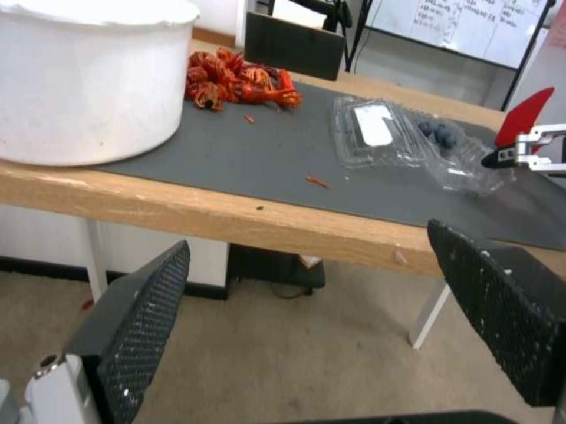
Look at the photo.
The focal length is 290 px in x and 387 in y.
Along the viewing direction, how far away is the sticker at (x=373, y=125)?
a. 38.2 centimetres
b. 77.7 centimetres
a
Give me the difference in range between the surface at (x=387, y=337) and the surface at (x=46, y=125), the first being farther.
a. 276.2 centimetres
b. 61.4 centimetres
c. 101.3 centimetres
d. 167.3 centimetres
c
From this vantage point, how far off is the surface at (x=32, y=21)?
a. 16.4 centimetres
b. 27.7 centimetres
a
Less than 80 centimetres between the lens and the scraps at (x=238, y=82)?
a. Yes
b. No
a
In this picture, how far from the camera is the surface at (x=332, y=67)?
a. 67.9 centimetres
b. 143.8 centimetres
a
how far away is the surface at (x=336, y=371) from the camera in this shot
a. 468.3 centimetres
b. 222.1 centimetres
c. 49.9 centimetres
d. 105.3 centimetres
d
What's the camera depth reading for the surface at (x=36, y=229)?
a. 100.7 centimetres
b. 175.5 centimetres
a
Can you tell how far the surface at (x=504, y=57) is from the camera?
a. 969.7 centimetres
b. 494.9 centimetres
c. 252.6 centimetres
c
